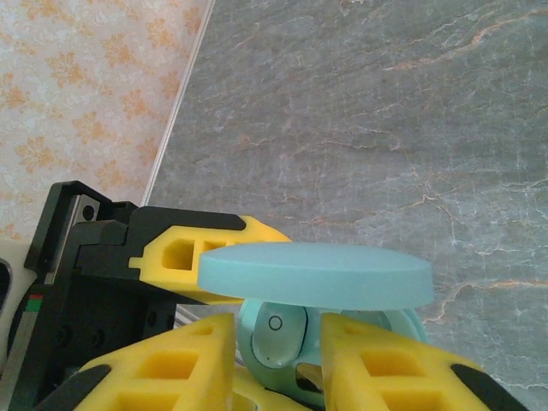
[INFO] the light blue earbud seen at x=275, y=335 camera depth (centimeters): 10.4
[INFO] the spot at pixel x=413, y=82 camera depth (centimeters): 38.5
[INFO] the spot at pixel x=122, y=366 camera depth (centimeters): 6.4
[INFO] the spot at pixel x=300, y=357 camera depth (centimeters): 10.2
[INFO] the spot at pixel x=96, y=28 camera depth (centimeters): 54.5
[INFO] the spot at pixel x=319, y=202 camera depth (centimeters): 41.8
